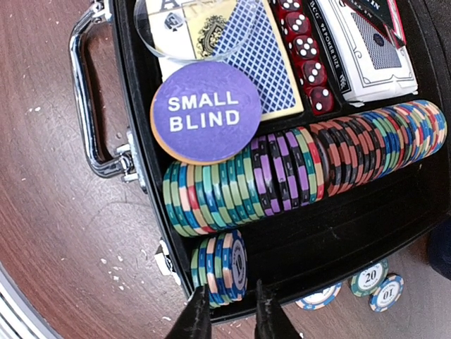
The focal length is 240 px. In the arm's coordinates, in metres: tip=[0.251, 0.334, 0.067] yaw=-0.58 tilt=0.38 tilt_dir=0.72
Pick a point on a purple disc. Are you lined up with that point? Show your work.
Purple disc: at (206, 111)
Where the gripper would land: (229, 282)
Offset right in the picture ≈ -0.009 m
Offset up in the picture ≈ 0.078 m
Picture right, in the arm's axes = (cos(yaw), sin(yaw)) = (cos(-0.58), sin(-0.58)) = (0.836, -0.548)
Picture up, in the arm's axes = (-sin(yaw), cos(yaw)) = (0.548, 0.836)
Move = offset right × picture right + offset up × picture up = -0.009 × (0.836, -0.548) + 0.078 × (0.548, 0.836) = (0.035, 0.070) m
New position = tip + move = (0.251, 0.334) + (0.035, 0.070) = (0.286, 0.404) m
Length of the move = √(0.035² + 0.070²) = 0.078 m
Lined up (within 0.02 m)? 0.078 ≥ 0.02, so no
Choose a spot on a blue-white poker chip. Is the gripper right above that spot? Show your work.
Blue-white poker chip: at (320, 299)
Where the gripper would land: (229, 282)
Offset right in the picture ≈ 0.074 m
Offset up in the picture ≈ -0.052 m
Picture right, in the arm's axes = (cos(yaw), sin(yaw)) = (cos(-0.58), sin(-0.58)) = (0.836, -0.548)
Picture up, in the arm's axes = (-sin(yaw), cos(yaw)) = (0.548, 0.836)
Move = offset right × picture right + offset up × picture up = 0.074 × (0.836, -0.548) + (-0.052) × (0.548, 0.836) = (0.033, -0.084) m
New position = tip + move = (0.251, 0.334) + (0.033, -0.084) = (0.284, 0.250) m
Length of the move = √(0.033² + (-0.084)²) = 0.090 m
Lined up (within 0.02 m)? 0.090 ≥ 0.02, so no
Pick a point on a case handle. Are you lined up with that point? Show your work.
Case handle: at (106, 165)
Where the gripper would land: (229, 282)
Offset right in the picture ≈ -0.064 m
Offset up in the picture ≈ 0.056 m
Picture right, in the arm's axes = (cos(yaw), sin(yaw)) = (cos(-0.58), sin(-0.58)) = (0.836, -0.548)
Picture up, in the arm's axes = (-sin(yaw), cos(yaw)) = (0.548, 0.836)
Move = offset right × picture right + offset up × picture up = -0.064 × (0.836, -0.548) + 0.056 × (0.548, 0.836) = (-0.023, 0.082) m
New position = tip + move = (0.251, 0.334) + (-0.023, 0.082) = (0.228, 0.416) m
Length of the move = √((-0.023)² + 0.082²) = 0.085 m
Lined up (within 0.02 m)? 0.085 ≥ 0.02, so no
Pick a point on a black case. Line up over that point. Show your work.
Black case: at (304, 250)
Where the gripper would land: (229, 282)
Offset right in the picture ≈ 0.051 m
Offset up in the picture ≈ -0.001 m
Picture right, in the arm's axes = (cos(yaw), sin(yaw)) = (cos(-0.58), sin(-0.58)) = (0.836, -0.548)
Picture up, in the arm's axes = (-sin(yaw), cos(yaw)) = (0.548, 0.836)
Move = offset right × picture right + offset up × picture up = 0.051 × (0.836, -0.548) + (-0.001) × (0.548, 0.836) = (0.042, -0.029) m
New position = tip + move = (0.251, 0.334) + (0.042, -0.029) = (0.293, 0.305) m
Length of the move = √(0.042² + (-0.029)²) = 0.051 m
Lined up already (within 0.02 m)? 0.051 ≥ 0.02, so no
